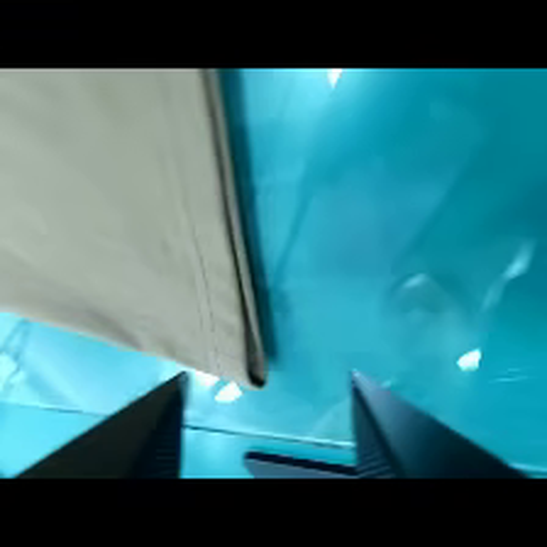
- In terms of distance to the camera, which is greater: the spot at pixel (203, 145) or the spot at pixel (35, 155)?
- the spot at pixel (35, 155)
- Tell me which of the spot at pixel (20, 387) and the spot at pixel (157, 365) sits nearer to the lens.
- the spot at pixel (157, 365)
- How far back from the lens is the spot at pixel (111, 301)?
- 25.1 centimetres
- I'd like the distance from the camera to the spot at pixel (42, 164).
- 20.4 centimetres
